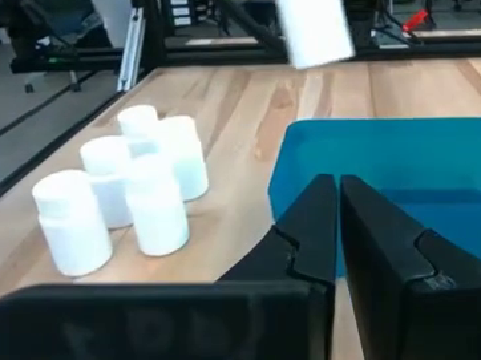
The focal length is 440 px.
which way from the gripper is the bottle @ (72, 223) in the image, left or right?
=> Left
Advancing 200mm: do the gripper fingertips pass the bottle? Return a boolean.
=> True
